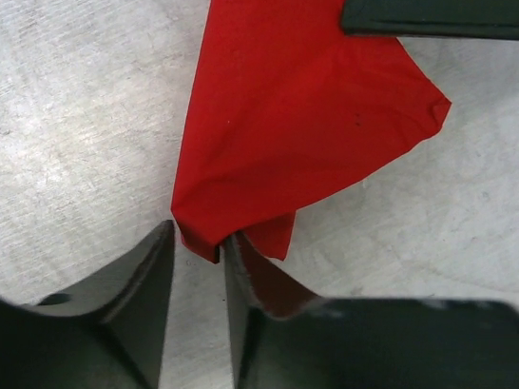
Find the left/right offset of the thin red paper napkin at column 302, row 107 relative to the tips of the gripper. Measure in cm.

right: 4.1 cm

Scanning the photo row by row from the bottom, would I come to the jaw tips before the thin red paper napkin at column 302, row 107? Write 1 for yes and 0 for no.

1

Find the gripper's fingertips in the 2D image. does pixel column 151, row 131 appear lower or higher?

higher

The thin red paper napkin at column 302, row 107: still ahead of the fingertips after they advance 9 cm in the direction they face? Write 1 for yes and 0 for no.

0

